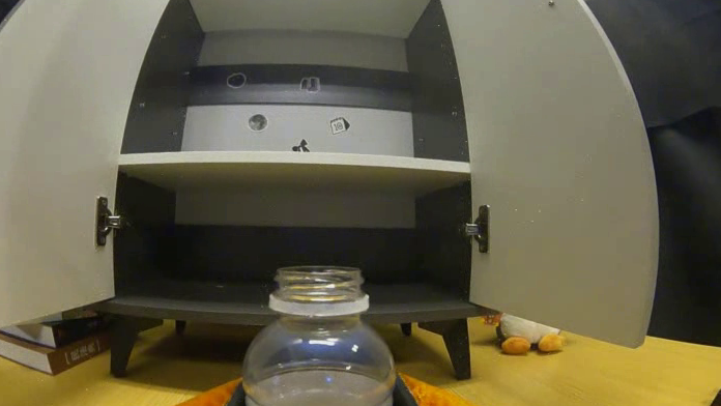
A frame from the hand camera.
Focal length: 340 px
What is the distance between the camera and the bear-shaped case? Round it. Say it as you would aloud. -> no bear-shaped case visible
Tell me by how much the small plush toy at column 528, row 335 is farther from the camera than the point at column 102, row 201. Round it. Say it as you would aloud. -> nineteen centimetres
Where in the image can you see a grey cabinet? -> column 295, row 167
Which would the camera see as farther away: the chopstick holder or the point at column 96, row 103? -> can't see any chopstick holder
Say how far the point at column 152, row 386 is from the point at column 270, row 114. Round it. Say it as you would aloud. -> fifty-eight centimetres
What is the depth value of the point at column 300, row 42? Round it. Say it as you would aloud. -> sixty-five centimetres
